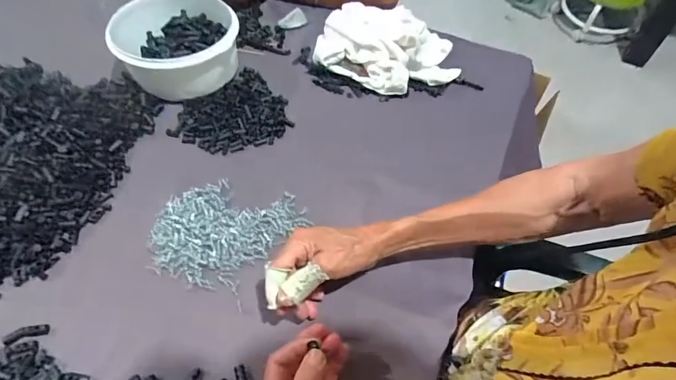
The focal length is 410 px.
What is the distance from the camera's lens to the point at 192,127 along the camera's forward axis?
1.803ft

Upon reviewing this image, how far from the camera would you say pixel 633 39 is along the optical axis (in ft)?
4.956

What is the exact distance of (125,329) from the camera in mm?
404

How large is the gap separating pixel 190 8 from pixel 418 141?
0.393 meters

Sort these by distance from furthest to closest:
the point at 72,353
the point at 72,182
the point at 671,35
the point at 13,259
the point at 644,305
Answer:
1. the point at 671,35
2. the point at 72,182
3. the point at 13,259
4. the point at 72,353
5. the point at 644,305

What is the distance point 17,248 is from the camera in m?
0.431

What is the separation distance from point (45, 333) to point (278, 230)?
0.781 ft

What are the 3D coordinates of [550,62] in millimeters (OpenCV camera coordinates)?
(830, -496, 1579)

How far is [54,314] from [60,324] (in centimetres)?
1.3

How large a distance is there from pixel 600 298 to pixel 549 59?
1565 mm

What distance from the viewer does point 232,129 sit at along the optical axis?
547mm

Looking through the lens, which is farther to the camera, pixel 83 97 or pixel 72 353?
pixel 83 97

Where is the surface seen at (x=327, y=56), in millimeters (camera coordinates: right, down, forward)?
(-14, -195, 607)

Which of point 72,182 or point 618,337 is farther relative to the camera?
point 72,182

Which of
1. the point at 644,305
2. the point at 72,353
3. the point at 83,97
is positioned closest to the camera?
the point at 644,305

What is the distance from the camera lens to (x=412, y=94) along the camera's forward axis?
0.612 metres

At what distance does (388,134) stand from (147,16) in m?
0.390

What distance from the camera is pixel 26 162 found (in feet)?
1.555

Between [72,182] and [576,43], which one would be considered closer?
[72,182]

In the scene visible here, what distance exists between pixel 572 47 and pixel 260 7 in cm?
135.7

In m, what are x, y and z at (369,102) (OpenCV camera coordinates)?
(0.048, -0.129, 0.609)

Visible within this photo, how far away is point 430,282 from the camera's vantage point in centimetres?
43.9

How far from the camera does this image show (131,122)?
1.784 ft
